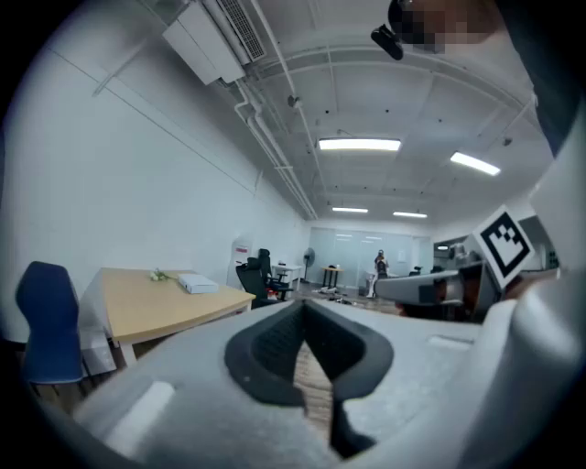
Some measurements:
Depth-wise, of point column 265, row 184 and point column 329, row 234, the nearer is point column 265, row 184.
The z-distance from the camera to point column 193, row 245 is 5 feet.
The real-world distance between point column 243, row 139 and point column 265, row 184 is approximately 4 feet.
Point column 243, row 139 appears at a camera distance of 7 feet.
